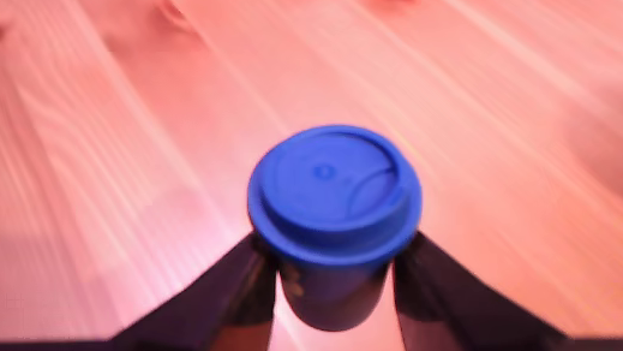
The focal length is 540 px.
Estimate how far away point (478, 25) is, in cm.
31.3
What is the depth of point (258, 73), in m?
0.28
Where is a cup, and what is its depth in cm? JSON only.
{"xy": [334, 196], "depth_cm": 10.0}
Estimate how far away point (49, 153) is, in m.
0.24
